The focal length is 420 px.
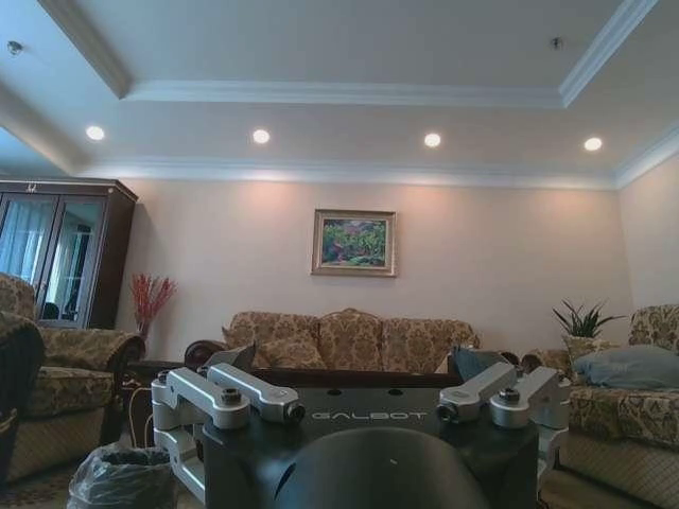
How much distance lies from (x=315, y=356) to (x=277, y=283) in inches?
35.48

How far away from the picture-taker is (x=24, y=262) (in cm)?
358.7

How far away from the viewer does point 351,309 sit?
12.178 feet

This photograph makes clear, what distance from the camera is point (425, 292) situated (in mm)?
3824

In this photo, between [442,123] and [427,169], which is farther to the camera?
[427,169]

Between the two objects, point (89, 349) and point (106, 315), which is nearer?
point (89, 349)

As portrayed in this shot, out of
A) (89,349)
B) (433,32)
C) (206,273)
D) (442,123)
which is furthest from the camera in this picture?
(206,273)

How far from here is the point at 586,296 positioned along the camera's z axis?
12.405ft

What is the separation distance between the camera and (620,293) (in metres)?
3.781

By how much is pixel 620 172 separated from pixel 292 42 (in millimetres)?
3353

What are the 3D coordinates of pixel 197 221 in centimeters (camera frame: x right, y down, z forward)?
(-132.9, -35.7, 405.3)

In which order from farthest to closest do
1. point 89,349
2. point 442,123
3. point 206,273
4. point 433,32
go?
point 206,273, point 442,123, point 433,32, point 89,349

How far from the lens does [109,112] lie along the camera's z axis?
3.478m

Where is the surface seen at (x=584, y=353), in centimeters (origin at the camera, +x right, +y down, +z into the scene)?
(143.2, 55.1, 235.6)

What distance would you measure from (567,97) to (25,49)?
387.5 cm

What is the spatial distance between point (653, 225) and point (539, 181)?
1.018 metres

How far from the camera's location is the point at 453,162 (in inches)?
160.63

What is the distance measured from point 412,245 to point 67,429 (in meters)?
2.986

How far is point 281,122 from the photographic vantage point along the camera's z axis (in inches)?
138.33

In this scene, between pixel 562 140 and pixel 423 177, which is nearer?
pixel 562 140

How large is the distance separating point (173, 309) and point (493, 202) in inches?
126.66

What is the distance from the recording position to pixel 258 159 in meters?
4.157

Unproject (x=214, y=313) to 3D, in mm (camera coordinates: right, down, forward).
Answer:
(-1092, 512, 3809)
